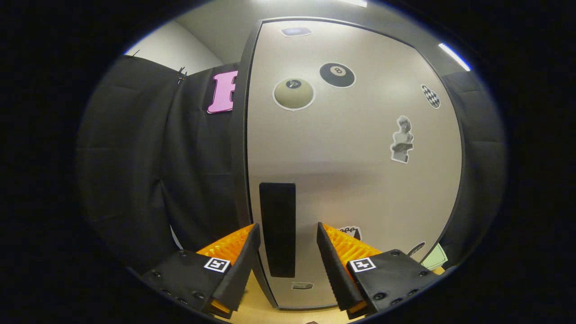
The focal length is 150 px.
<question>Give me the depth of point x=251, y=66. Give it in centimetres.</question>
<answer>13.0 centimetres</answer>
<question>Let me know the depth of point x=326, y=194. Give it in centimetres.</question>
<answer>13.9 centimetres</answer>
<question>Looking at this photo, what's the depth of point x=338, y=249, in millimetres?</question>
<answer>86 millimetres</answer>
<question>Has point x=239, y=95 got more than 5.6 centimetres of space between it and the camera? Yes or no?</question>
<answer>Yes</answer>
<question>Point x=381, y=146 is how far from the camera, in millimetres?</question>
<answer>132 millimetres</answer>
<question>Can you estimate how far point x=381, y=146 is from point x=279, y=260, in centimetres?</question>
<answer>19.0 centimetres</answer>
